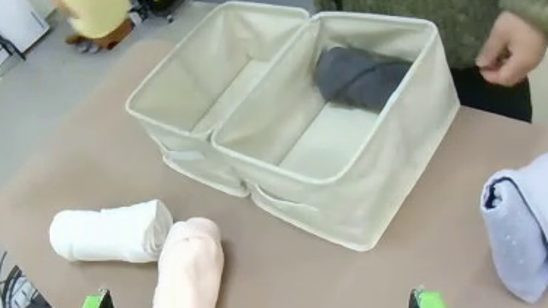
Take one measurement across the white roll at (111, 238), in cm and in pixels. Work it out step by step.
Physical span ≈ 7.9 cm
Edges: (111, 209), (111, 260)
Apparent span = 260 - 209 = 51 px
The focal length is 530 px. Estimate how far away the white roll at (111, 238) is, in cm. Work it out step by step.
Distance = focal length × physical span / apparent span = 530 × 7.9 / 51 = 82.1 cm
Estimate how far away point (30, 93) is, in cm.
351.5
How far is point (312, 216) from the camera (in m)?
0.660
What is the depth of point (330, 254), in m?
0.680
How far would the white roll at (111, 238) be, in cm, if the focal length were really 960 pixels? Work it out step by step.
Distance = focal length × physical span / apparent span = 960 × 7.9 / 51 = 148.7 cm
